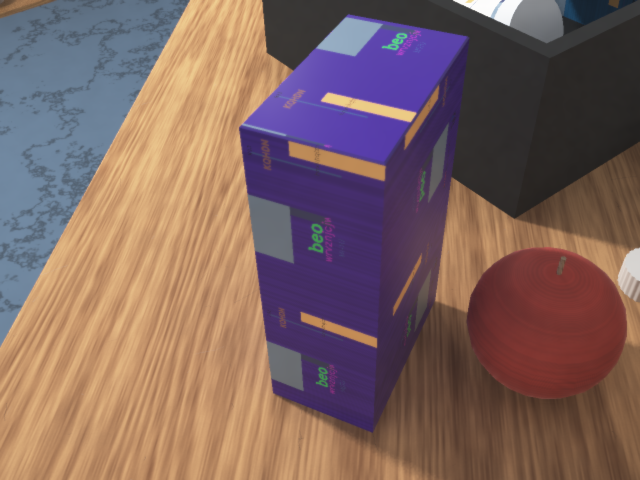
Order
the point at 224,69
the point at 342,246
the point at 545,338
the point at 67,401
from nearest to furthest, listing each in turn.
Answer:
the point at 342,246, the point at 545,338, the point at 67,401, the point at 224,69

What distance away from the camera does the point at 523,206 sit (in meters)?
0.466

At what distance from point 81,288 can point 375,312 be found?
22.4cm

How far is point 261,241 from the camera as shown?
0.956ft

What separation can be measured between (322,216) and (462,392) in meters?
0.157

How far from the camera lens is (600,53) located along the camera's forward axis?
1.369 feet

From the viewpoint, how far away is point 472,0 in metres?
0.486

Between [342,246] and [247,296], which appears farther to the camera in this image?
[247,296]

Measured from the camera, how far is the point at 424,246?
33.8 cm

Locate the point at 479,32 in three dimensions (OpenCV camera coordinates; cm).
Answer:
(9.7, -12.6, 41.9)

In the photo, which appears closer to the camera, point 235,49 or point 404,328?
point 404,328

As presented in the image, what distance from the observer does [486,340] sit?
1.112 ft

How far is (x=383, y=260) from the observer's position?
0.270 meters

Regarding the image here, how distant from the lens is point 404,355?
1.222ft

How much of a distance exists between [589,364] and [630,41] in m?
0.224

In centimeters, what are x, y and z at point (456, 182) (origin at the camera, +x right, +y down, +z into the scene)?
(9.8, -4.1, 49.8)

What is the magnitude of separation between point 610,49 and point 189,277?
29.6cm
